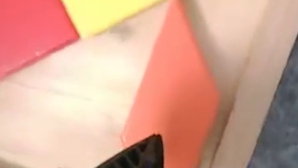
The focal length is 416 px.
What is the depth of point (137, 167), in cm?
11.1
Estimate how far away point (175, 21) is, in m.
0.135
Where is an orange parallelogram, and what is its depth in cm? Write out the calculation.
Location: (177, 84)
Edges: (134, 102), (209, 129)
Size in the image = √((209 − 134)² + (129 − 102)²) = 80 px
True size ≈ 2.7 cm
Depth = focal length × true size / size in the image = 416 × 2.7 / 80 = 14.0 cm
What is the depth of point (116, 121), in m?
0.144
